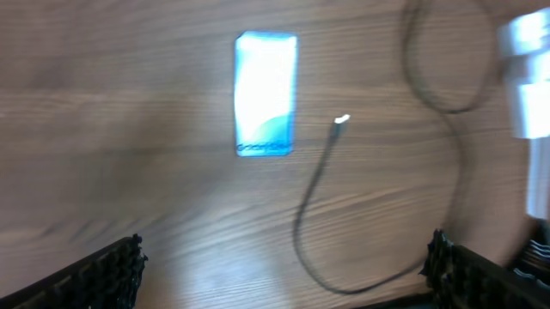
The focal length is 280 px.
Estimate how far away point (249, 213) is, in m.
0.40
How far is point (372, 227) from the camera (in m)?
0.45
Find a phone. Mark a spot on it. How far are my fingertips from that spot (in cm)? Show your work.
Where the fingertips would meet: at (273, 254), depth ≈ 9.5 cm
Phone: at (266, 50), depth ≈ 35.7 cm
Ahead = object depth − fingertip depth = 35.7 − 9.5 = 26.2 cm
Right of the fingertips ≈ -1.1 cm
Down from the fingertips ≈ -16.9 cm
Straight-line distance = √(ahead² + right² + down²) = √(26.2² + (-1.1)² + (-16.9)²) = 31.2 cm
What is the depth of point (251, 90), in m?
0.36
